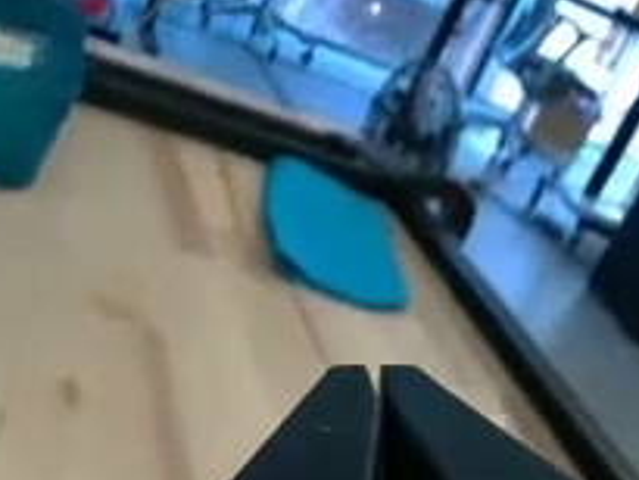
Q1. So how far away from us is pixel (603, 51) in this picture?
A1. From where the picture was taken, pixel (603, 51) is about 422.4 cm away.

Q2. How far back from the lens is pixel (562, 10)?
A2. Pixel (562, 10) sits 418.8 cm from the camera.

Q3. Measure how far pixel (531, 366) and pixel (185, 325) are from each other.
A3. From pixel (531, 366) to pixel (185, 325) it is 22.5 cm.

Q4. Does pixel (531, 366) sit beyond the 80 cm mark from the camera? (yes/no)
A4. No

Q5. Note to self: check how much farther pixel (219, 207) is from the camera than pixel (185, 325).
A5. The difference in camera distance, pixel (219, 207) minus pixel (185, 325), is 16.3 cm.

Q6. Distance of pixel (556, 154) from the lens?
A6. Relative to the camera, pixel (556, 154) sits at a depth of 430.4 cm.

Q7. How far off is pixel (331, 275) from whoever took this picture?
A7. The picture puts pixel (331, 275) at a depth of 62.0 cm.

